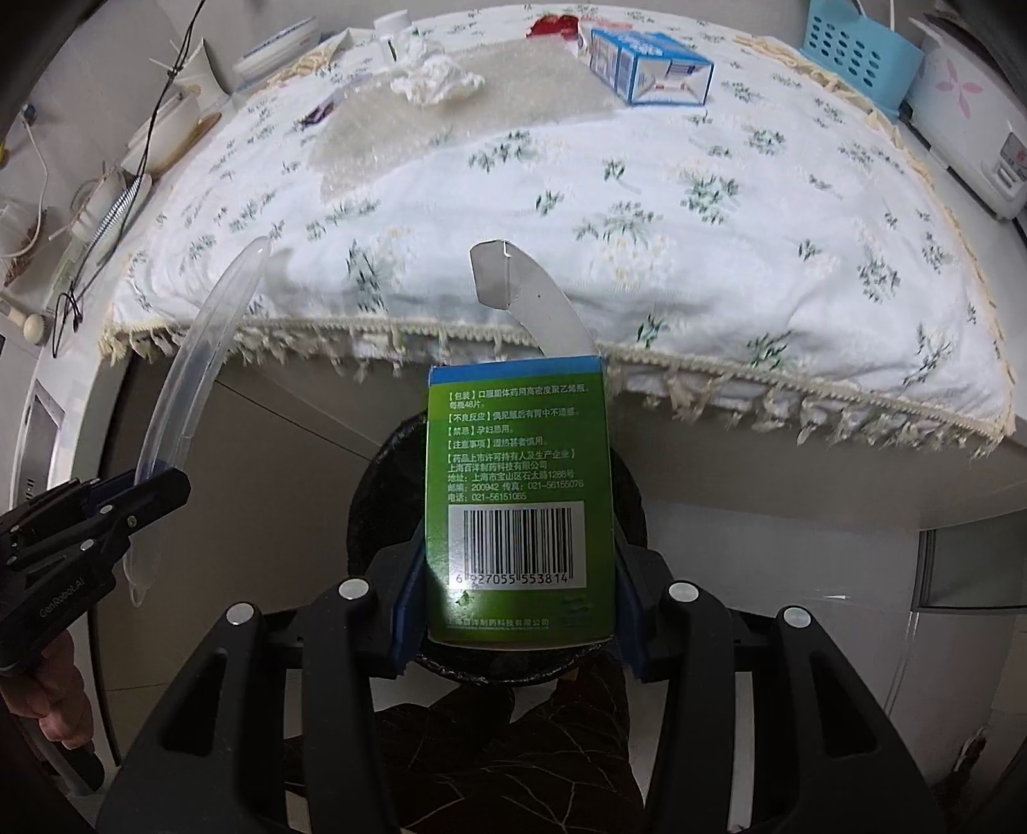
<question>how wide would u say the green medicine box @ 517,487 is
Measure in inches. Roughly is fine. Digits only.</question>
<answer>2</answer>
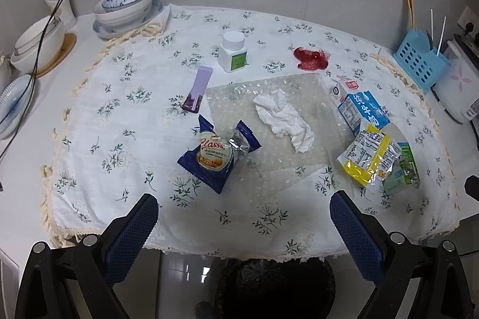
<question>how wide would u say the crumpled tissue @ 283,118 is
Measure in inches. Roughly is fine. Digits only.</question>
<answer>2</answer>
